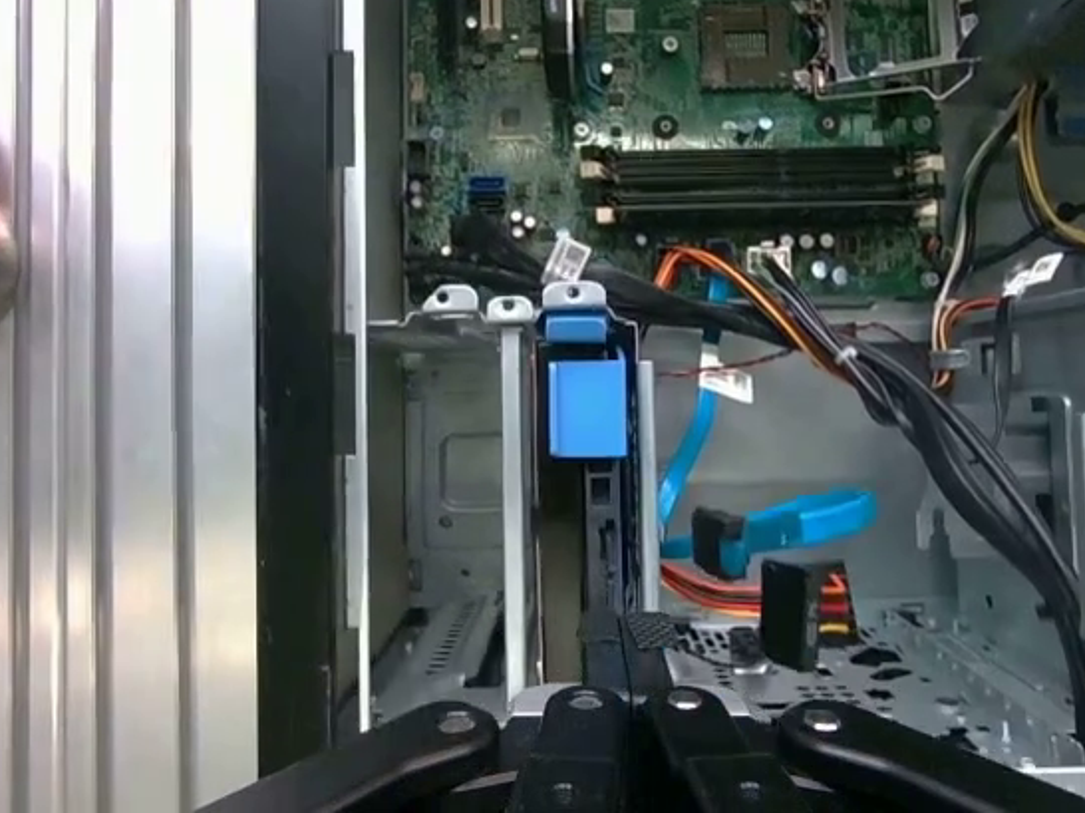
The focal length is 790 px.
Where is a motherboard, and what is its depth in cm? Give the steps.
Position in the image: (634, 82)
Edges: (410, 80), (913, 80)
Apparent span = 913 - 410 = 503 px
True span ~ 22.7 cm
Depth = focal length * true span / apparent span = 790 * 22.7 / 503 = 35.7 cm
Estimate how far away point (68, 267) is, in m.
0.382
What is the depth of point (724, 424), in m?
0.374
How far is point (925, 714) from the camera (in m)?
0.261
